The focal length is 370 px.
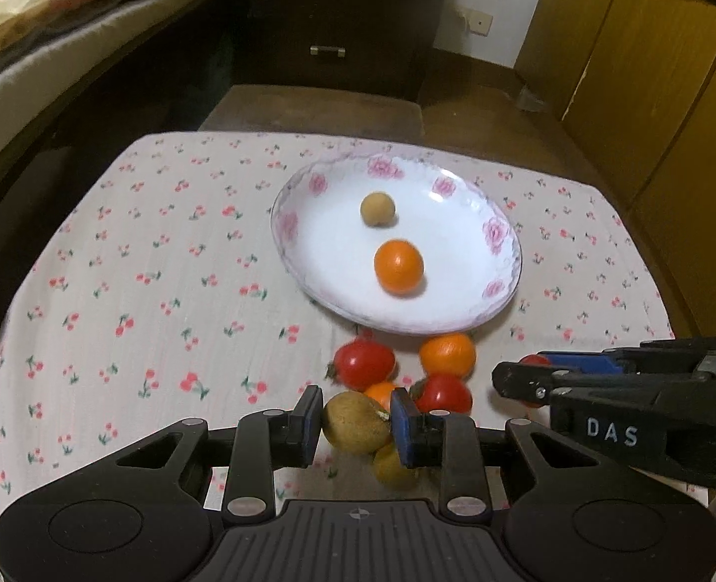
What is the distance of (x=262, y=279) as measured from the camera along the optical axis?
0.257 meters

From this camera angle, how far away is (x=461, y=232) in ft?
0.995

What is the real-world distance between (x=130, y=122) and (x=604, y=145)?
1.066 m

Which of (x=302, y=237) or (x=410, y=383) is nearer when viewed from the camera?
(x=410, y=383)

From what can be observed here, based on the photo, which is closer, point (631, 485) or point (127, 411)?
point (631, 485)

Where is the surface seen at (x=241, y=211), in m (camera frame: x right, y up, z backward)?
(-0.097, 0.068, -0.299)

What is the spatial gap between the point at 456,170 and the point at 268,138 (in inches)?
7.93

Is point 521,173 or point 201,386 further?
point 521,173

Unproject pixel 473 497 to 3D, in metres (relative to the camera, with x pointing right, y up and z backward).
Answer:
(0.022, -0.039, -0.062)

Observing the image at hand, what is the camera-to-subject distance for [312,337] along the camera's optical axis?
235mm

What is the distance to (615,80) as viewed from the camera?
696 millimetres

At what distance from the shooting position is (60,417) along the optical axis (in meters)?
0.167

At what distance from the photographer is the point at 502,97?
127.4 cm

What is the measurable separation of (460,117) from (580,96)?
0.395 m

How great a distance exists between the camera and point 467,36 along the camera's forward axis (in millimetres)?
1133

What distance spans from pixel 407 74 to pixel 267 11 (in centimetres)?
42.6

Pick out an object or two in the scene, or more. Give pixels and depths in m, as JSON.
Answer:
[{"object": "brown longan", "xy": [353, 430], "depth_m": 0.138}, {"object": "cherry-print cloth", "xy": [136, 293], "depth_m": 0.231}, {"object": "white flowered plate", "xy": [502, 233], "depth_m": 0.281}, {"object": "drawer chest", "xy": [330, 34], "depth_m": 0.814}]

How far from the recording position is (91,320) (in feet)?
0.691
